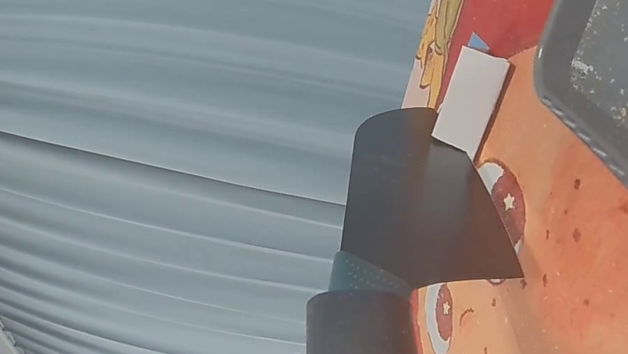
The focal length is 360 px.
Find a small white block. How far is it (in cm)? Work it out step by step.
Location: (478, 73)
Opposite edges: (453, 145), (488, 53)
Size in the image = √((488 - 453)² + (145 - 53)²) = 98 px
Actual size ≈ 5.3 cm
Depth = focal length · actual size / size in the image = 360 · 5.3 / 98 = 19.5 cm
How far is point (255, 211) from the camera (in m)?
1.131
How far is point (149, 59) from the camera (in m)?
0.874
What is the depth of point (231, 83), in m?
0.928
